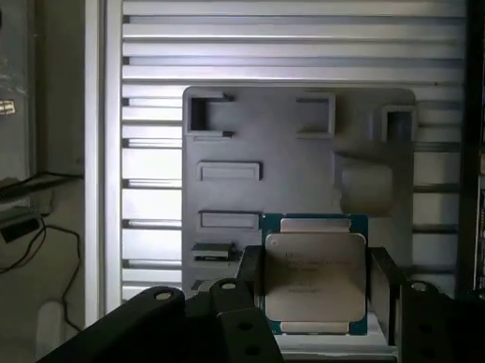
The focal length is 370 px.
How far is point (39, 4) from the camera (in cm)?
117.3
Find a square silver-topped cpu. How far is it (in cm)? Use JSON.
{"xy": [316, 272], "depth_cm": 14.1}
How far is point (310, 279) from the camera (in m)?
0.141
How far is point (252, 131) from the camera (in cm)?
34.5
